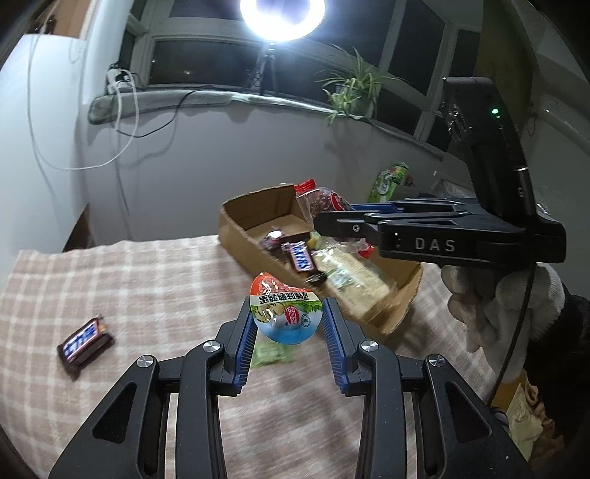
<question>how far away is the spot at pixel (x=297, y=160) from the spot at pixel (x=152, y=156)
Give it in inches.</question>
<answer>My estimate is 18.2 inches.</answer>
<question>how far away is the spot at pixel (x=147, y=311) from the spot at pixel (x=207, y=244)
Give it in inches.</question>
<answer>My estimate is 5.3 inches.</answer>
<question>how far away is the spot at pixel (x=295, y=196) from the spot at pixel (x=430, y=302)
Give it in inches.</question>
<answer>My estimate is 11.9 inches.</answer>
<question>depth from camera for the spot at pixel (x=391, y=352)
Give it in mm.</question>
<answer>It's roughly 71 millimeters from the lens.</answer>
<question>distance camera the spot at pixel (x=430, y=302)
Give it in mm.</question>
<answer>The depth is 317 millimeters.</answer>
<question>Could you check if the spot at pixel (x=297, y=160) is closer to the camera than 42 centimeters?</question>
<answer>no</answer>
